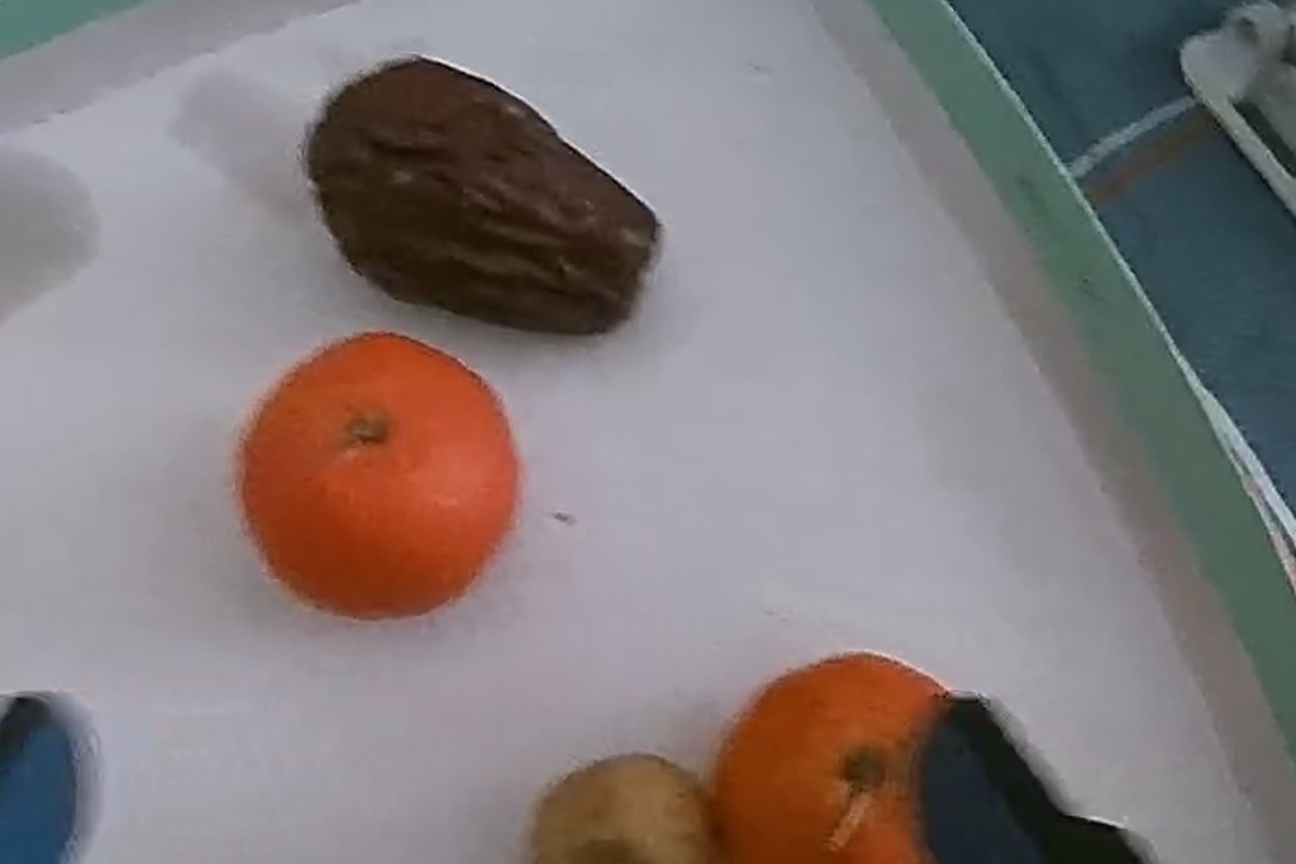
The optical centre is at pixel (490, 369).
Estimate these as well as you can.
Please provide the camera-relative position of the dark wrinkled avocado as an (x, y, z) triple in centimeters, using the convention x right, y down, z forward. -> (-0.2, -2.6, 16.3)
